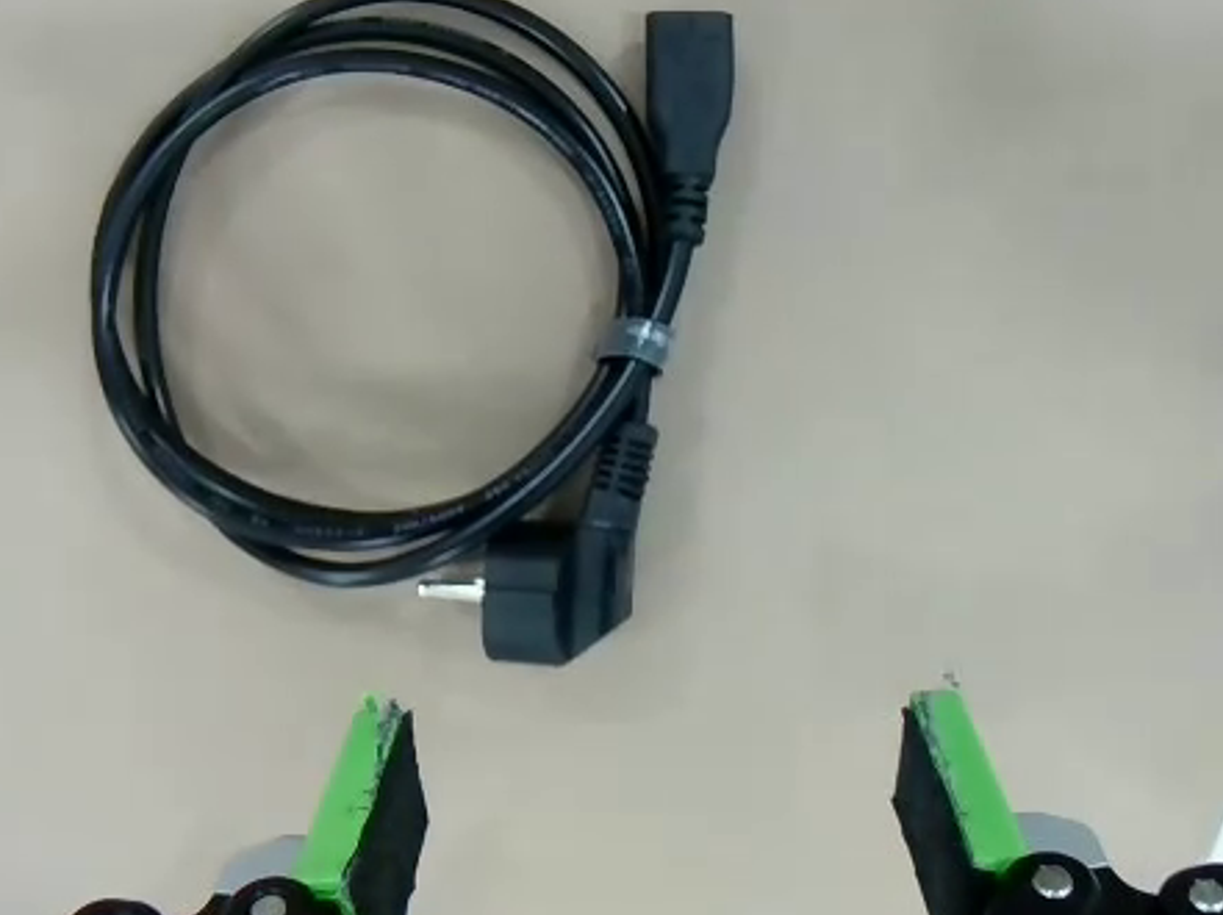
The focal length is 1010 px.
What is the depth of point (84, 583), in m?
0.260
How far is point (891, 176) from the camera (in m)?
0.267
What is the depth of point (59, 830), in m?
0.269
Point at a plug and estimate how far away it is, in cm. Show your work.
Location: (556, 589)
Endpoints: (544, 521), (623, 622)
Apparent size = sqrt((623 - 544)^2 + (622 - 521)^2) = 128 px
Actual size ≈ 3.2 cm
Depth = focal length * actual size / apparent size = 1010 * 3.2 / 128 = 25.2 cm
